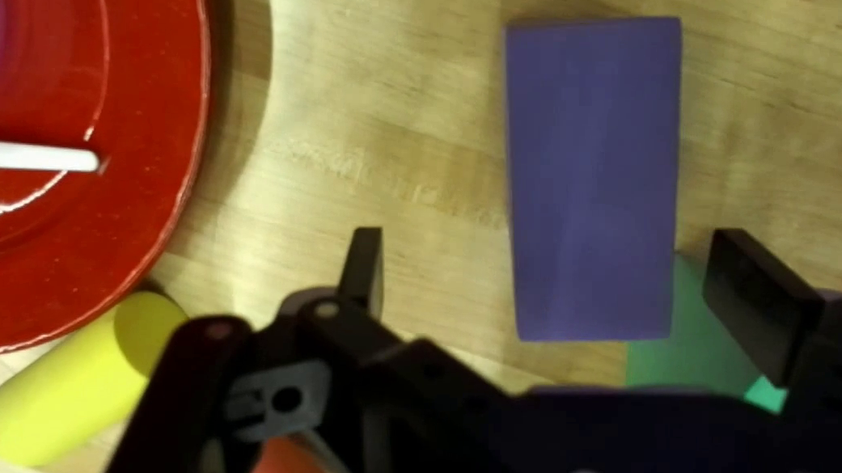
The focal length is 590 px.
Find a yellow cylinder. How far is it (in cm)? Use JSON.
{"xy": [71, 395], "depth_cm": 21.5}
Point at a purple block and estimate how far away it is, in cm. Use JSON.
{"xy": [593, 72], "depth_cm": 12.7}
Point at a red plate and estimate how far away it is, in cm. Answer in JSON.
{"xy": [39, 239], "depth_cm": 22.6}
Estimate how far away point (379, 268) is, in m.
0.138
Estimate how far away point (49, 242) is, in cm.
22.4
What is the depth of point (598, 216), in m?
0.135
